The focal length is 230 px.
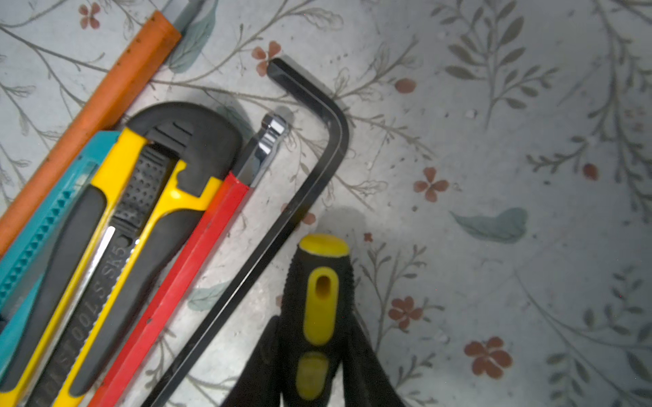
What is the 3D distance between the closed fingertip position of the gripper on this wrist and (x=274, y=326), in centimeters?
1.8

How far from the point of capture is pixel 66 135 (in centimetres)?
9.7

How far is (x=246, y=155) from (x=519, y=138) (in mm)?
106

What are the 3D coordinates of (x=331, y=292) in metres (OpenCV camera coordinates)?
(0.006, 0.029, 0.075)

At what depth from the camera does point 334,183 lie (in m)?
0.096

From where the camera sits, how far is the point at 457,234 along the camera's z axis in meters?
0.091

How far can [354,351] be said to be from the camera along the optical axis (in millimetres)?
73

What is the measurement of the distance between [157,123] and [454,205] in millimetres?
116

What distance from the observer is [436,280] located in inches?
3.64

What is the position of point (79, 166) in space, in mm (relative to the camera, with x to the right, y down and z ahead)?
(-101, -13, 98)

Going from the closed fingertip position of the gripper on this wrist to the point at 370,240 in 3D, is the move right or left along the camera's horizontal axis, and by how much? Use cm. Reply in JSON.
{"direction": "right", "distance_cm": 2.4}

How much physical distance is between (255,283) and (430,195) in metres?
0.081

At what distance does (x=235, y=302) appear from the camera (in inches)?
3.82

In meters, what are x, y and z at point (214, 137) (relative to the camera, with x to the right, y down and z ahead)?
(-0.038, -0.021, 0.087)

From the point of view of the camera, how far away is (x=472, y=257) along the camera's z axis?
0.298 ft

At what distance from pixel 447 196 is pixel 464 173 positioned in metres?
0.011

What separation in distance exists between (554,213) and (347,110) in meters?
0.088

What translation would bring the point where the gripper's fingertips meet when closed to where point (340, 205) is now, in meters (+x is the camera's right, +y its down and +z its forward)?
(0.012, -0.048, 0.001)

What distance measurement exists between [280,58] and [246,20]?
0.027 metres

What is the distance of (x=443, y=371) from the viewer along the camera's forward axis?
9.3cm

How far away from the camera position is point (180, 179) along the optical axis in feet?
0.283

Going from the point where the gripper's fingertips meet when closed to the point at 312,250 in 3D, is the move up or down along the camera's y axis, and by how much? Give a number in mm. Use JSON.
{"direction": "up", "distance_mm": 34}
